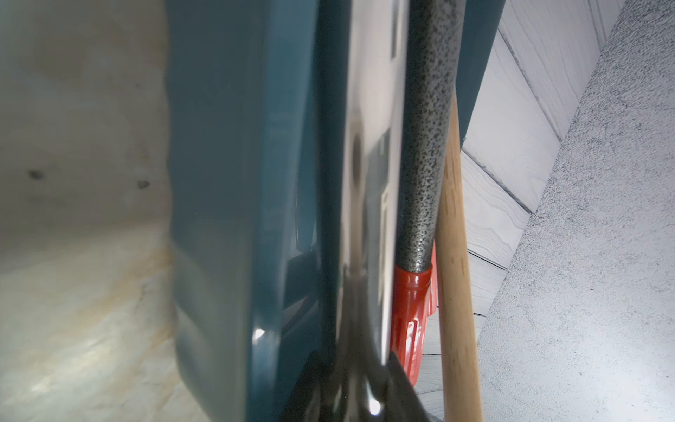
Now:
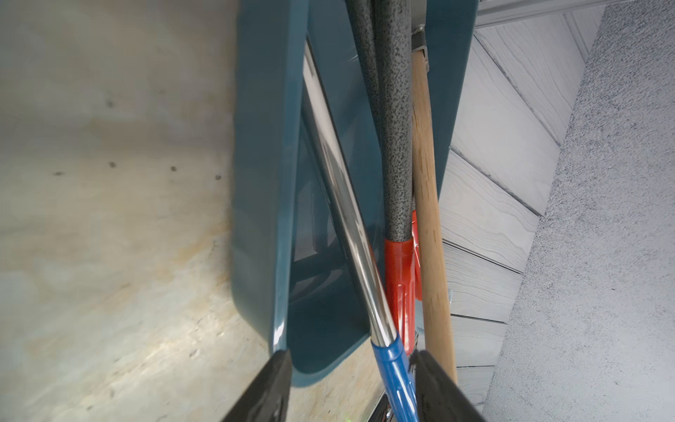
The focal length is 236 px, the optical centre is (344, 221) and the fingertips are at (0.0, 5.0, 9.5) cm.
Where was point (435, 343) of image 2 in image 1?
[463, 414]
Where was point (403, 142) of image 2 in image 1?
[437, 146]
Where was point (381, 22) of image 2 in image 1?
out of view
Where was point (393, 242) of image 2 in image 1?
[408, 272]
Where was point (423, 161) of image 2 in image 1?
[449, 163]
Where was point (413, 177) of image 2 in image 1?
[441, 190]
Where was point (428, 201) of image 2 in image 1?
[454, 218]
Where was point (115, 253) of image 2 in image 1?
out of view
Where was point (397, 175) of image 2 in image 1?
[423, 189]
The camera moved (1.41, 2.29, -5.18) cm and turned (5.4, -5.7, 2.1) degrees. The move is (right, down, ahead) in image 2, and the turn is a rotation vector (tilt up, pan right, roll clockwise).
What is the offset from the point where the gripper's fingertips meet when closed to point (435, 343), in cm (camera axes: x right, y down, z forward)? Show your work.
Same point in image 1: (463, 414)
Lens distortion: small
With the camera's turn undone = (463, 414) rotated by (-5.4, 5.7, -2.1) degrees = (516, 463)
Disparity in y = 463 - 343 = 120 px
Pixels from centre = 463 - 221 = 242 px
Depth = (focal length * move down - pixels from centre * move ahead) / disparity = (236 * 2.29 - 242 * (-5.18)) / 120 = (540.44 - (-1253.56)) / 120 = 1794 / 120 = 14.9 cm
Right of the camera ~ 5.7 cm
Down from the camera ~ 7.2 cm
From the fingertips = (right, down, depth) - fingertips = (5.7, 7.2, 14.9) - (0.0, 5.0, 9.5) = (5.7, 2.2, 5.4) cm
Is that point where the fingertips would close? no
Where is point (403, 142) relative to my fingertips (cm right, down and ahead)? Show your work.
Same point in image 1: (437, 146)
Lens distortion: small
With the camera's turn undone = (437, 146) rotated by (-5.4, 5.7, -2.1) degrees = (460, 163)
Disparity in x = 460 - 403 = 57 px
Pixels from centre = 460 - 344 = 116 px
Depth = (focal length * move right - pixels from centre * move ahead) / disparity = (236 * 1.41 - 116 * (-5.18)) / 57 = (332.76 - (-600.88)) / 57 = 933.64 / 57 = 16.4 cm
Right of the camera ~ 4.1 cm
Down from the camera ~ -5.1 cm
From the fingertips = (right, down, depth) - fingertips = (4.1, -5.1, 16.4) - (0.0, 5.0, 9.5) = (4.1, -10.1, 6.9) cm
Is that point where the fingertips would close? no
